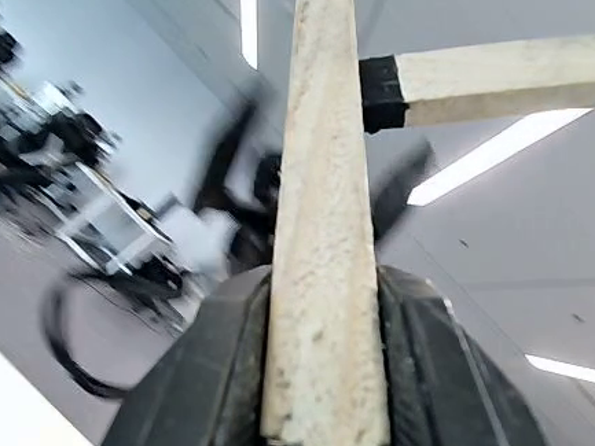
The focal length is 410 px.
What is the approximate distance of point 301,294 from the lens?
0.08 m

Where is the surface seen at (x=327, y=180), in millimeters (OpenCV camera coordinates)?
(7, -10, 94)

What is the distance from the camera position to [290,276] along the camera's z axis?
0.08 metres

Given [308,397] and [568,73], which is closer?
[308,397]

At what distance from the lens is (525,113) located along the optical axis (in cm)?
12.9

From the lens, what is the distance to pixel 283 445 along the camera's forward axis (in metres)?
0.07

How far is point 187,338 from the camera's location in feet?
0.22

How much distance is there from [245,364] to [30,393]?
582mm

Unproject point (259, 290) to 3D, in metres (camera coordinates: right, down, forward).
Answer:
(-0.007, 0.013, 0.078)

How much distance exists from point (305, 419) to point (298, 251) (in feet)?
0.10

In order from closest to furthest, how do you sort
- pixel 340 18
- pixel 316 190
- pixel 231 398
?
pixel 231 398, pixel 316 190, pixel 340 18

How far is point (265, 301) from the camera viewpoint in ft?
0.26

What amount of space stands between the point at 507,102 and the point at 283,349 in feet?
0.34

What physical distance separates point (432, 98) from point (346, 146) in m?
0.04

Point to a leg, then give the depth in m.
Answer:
(326,179), 0.094 m

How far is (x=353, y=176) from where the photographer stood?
0.09 m

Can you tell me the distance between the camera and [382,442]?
6.5 centimetres
